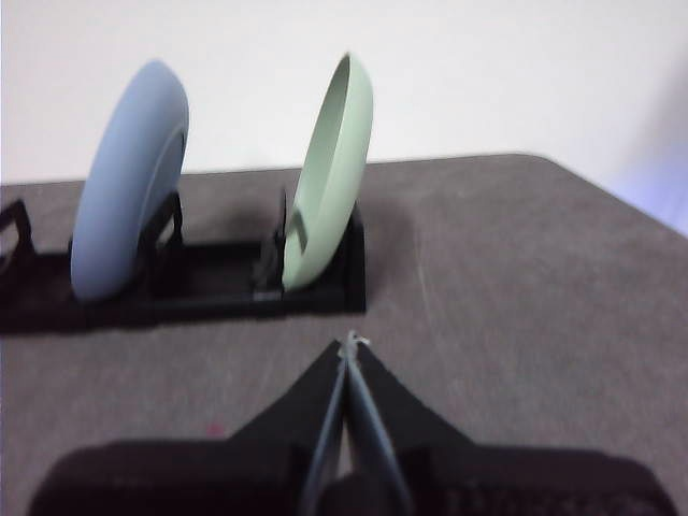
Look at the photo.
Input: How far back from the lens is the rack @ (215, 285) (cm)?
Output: 43.1
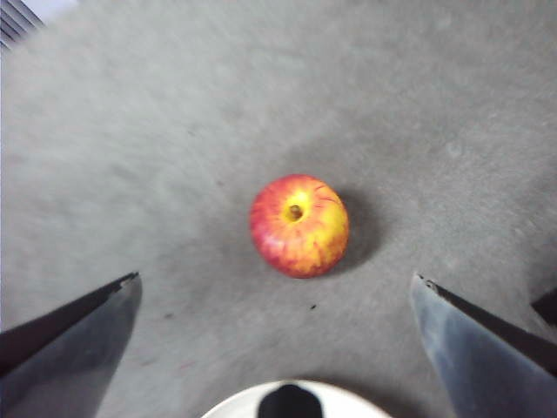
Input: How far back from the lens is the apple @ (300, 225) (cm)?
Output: 25.7
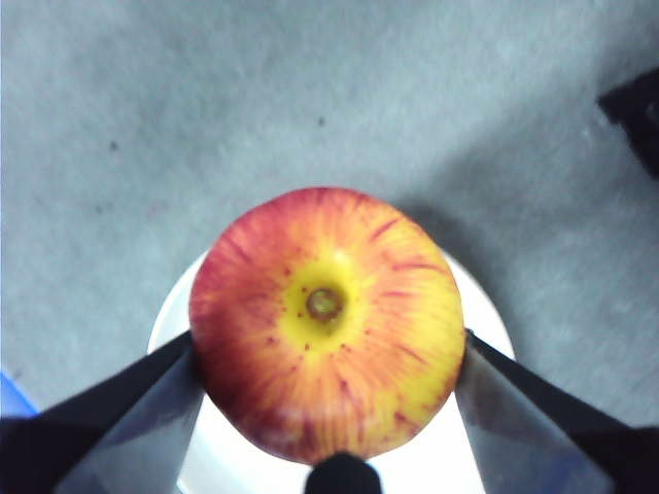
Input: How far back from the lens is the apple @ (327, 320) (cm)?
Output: 10.5
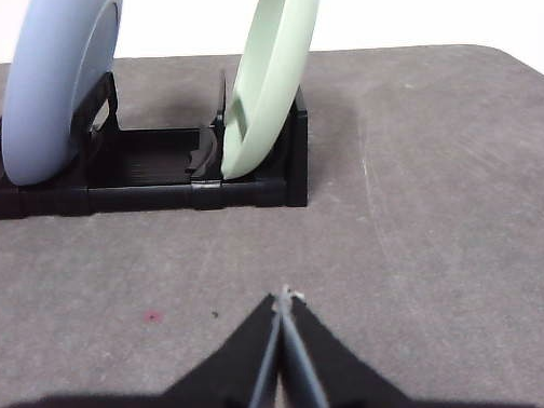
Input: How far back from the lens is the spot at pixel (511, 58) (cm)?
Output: 69.3
